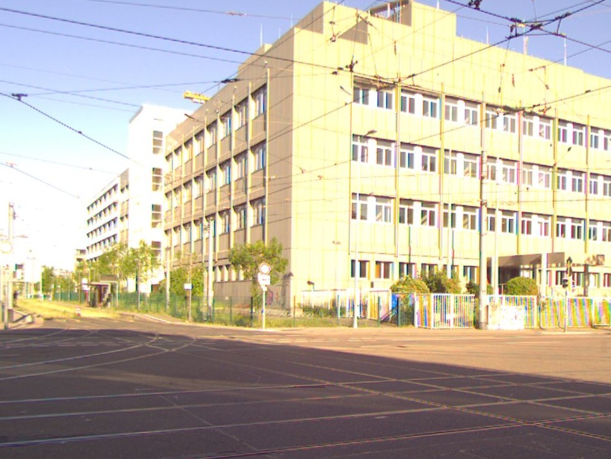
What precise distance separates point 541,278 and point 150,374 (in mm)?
44878

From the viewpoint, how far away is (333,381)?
41.6 feet

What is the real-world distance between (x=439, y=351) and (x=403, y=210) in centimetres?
3756

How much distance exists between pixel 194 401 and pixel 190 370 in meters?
4.49

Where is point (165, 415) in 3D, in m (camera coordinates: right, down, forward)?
(-1.93, 2.47, 9.00)

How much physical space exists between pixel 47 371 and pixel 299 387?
245 inches

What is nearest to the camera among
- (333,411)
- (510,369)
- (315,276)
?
(333,411)

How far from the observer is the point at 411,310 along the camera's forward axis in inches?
1481

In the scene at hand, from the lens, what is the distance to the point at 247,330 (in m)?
33.9

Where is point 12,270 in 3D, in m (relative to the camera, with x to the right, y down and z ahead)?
(-13.70, 1.89, 31.78)

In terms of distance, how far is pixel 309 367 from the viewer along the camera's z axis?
50.0 ft

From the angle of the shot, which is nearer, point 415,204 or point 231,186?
point 415,204

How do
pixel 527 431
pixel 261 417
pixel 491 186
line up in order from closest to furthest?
pixel 527 431 → pixel 261 417 → pixel 491 186

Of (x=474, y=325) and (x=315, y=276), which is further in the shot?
(x=315, y=276)

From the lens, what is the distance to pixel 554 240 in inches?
2549

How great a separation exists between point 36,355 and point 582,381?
49.0 feet

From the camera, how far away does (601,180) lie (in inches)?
2710

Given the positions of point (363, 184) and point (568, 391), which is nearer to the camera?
point (568, 391)

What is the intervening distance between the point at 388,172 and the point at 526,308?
56.4 ft

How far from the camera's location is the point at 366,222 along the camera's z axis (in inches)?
2172

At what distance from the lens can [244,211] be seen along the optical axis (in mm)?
60265

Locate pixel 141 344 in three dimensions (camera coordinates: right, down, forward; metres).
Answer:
(-5.83, 3.96, 23.66)

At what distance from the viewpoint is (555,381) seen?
12.5 metres
